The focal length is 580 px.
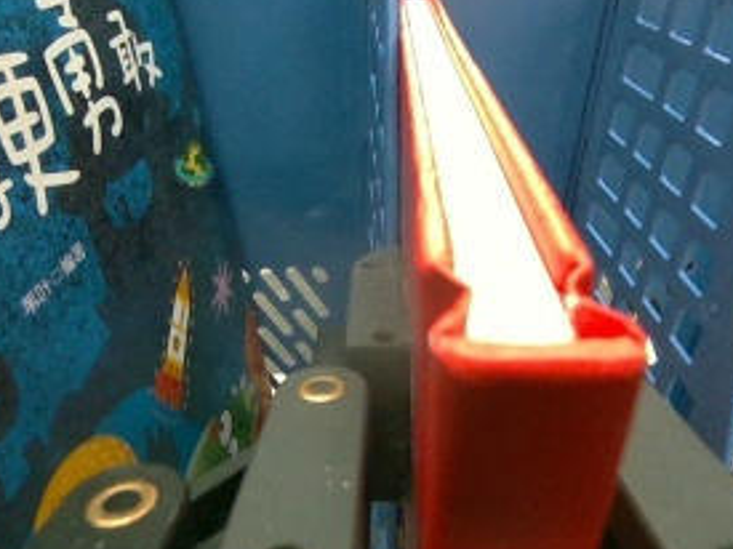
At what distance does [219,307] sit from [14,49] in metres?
0.114

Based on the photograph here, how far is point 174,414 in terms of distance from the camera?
17.3 centimetres

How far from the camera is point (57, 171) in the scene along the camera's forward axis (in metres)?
0.122

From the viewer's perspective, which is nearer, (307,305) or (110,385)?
(110,385)

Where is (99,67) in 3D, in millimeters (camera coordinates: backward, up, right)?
(-138, 49, -64)

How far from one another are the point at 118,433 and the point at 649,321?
15.6 centimetres

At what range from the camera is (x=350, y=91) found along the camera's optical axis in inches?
8.04

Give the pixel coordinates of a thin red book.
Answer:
[494, 291]

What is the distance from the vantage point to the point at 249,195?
0.223m

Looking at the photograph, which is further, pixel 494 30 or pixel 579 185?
pixel 579 185

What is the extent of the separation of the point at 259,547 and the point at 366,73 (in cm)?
17.3

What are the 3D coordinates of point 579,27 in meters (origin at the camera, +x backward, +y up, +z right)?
(-0.199, 0.087, 0.075)

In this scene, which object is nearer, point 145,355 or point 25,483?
point 25,483

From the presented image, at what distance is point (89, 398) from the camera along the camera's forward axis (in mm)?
132

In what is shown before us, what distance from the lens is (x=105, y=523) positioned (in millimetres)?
54

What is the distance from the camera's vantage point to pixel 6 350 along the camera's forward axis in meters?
0.108

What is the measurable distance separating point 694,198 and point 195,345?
0.507 ft

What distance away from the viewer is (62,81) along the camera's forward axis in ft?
0.407
